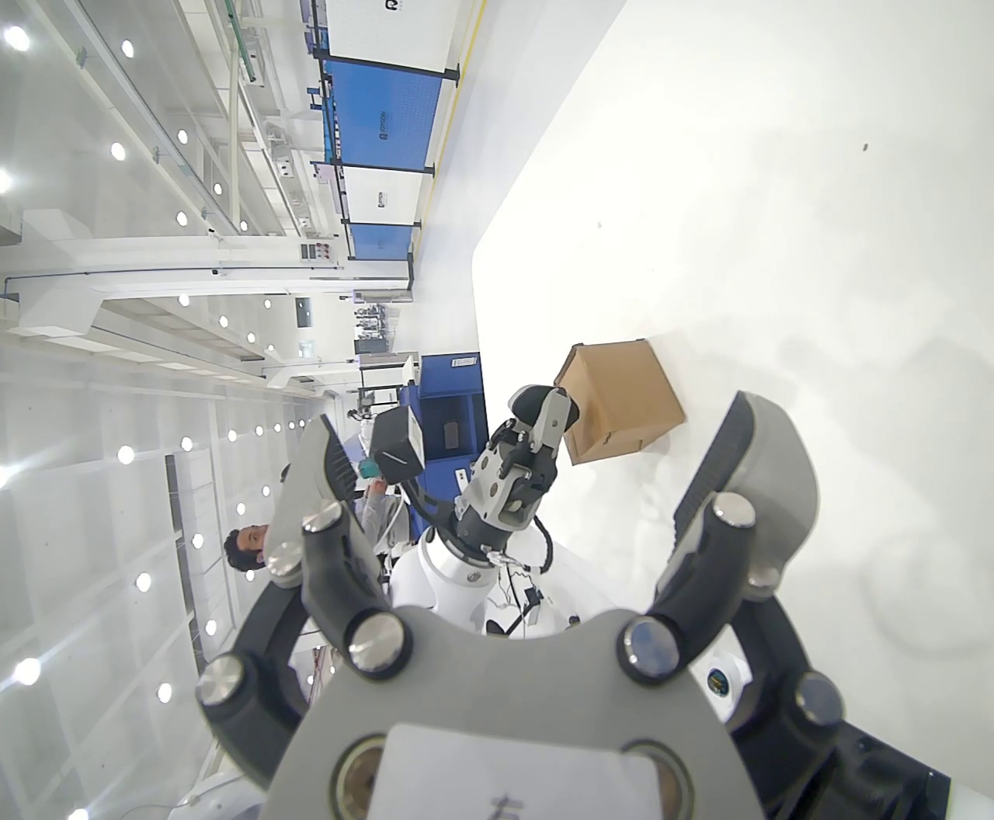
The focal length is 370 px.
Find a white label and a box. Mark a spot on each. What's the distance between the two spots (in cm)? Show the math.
White label: pixel (432, 773), depth ≈ 4.2 cm
Box: pixel (619, 385), depth ≈ 33.1 cm
Difference across the image ≈ 12.0 cm
Depth difference = 33.1 - 4.2 = 28.9 cm
Distance = √(difference across the image² + depth difference²) = √(12.0² + 28.9²) = 31.3 cm
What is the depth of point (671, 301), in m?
0.336
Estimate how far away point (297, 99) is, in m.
4.376
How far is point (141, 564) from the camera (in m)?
3.498
